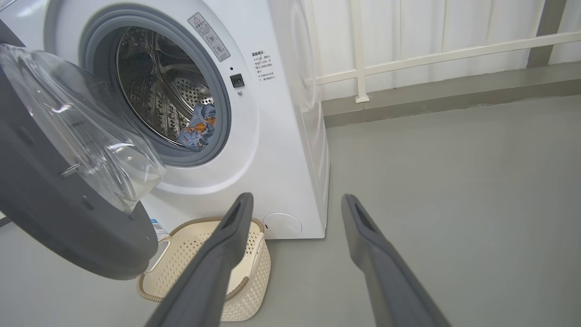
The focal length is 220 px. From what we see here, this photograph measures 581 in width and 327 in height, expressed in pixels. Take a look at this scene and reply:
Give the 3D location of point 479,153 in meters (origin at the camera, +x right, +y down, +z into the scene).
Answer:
(0.595, -0.024, 0.686)

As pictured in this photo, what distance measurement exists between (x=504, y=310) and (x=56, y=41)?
91.9 centimetres

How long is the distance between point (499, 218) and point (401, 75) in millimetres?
728

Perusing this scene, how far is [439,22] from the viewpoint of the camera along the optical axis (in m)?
0.84

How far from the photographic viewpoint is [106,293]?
0.63 meters

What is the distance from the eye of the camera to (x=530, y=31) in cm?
83.4

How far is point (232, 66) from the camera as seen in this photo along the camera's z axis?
0.38 meters

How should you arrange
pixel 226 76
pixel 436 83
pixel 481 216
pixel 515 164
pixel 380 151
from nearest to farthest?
pixel 226 76, pixel 481 216, pixel 515 164, pixel 380 151, pixel 436 83

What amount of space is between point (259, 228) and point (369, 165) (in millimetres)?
456

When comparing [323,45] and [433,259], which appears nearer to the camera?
[433,259]

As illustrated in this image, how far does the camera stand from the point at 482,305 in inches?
14.39

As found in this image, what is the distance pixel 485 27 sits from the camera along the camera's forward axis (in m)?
0.84

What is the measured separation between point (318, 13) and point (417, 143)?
63.1 cm

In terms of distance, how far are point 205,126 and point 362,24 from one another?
74.9 cm

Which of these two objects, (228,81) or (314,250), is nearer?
(228,81)

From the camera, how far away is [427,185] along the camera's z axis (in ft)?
2.08

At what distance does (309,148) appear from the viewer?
471mm

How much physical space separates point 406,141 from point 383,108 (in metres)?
0.20

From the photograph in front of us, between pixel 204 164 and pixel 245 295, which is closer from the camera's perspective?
pixel 245 295

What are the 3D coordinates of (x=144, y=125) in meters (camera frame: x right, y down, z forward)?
(-0.357, -0.088, 0.532)

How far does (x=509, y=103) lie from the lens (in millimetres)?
903

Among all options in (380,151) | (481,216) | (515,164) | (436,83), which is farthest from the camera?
(436,83)

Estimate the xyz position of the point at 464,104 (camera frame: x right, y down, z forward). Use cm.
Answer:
(74.0, -24.2, 92.8)
